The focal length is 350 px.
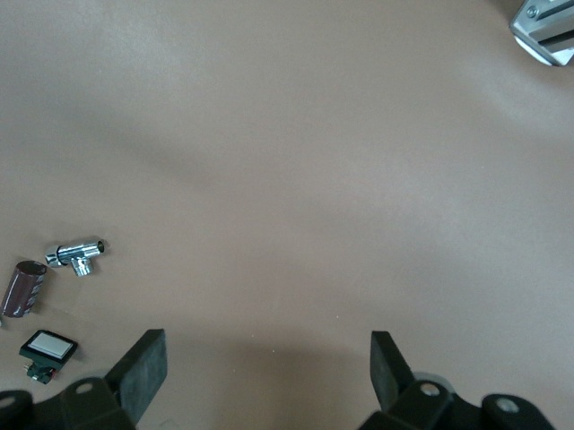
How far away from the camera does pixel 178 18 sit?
36.1 centimetres

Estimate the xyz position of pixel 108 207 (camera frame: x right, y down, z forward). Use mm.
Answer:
(-211, -13, 402)

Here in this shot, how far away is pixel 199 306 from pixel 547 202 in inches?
18.12

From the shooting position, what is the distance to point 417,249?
440 mm

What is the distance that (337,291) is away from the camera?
17.54 inches

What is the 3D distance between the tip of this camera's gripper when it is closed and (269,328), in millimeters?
299

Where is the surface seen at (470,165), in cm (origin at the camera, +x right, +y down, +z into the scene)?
(21.9, -6.5, 41.9)

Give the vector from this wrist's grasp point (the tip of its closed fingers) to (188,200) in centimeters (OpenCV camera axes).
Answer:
(-10.8, -8.4, 24.2)

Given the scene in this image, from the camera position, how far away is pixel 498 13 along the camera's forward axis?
383 millimetres

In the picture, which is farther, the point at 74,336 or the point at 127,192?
the point at 74,336

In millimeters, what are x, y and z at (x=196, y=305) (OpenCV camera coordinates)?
(-117, 110, 437)

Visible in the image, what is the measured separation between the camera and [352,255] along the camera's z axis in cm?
43.6

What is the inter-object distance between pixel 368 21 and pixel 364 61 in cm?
4.1

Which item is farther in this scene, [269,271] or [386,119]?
[269,271]

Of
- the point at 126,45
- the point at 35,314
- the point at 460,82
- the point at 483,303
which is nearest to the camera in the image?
the point at 126,45

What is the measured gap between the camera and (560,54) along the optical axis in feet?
1.28

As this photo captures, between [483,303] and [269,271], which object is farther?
[483,303]

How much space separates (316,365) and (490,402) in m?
0.40

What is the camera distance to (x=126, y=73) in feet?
1.21

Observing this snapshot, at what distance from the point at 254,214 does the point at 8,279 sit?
1.002 ft

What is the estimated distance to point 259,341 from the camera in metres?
0.46

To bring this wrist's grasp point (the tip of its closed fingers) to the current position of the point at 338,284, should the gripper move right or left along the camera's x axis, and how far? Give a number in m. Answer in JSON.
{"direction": "right", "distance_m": 0.072}

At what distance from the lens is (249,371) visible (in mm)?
465

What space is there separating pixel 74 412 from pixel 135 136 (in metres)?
0.34

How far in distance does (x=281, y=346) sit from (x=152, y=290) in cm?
18.0

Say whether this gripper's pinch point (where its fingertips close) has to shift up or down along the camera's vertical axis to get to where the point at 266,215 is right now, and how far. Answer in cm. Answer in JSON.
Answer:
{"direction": "up", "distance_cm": 6.6}

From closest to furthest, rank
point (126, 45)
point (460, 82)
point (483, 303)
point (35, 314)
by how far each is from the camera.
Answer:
point (126, 45) < point (460, 82) < point (35, 314) < point (483, 303)
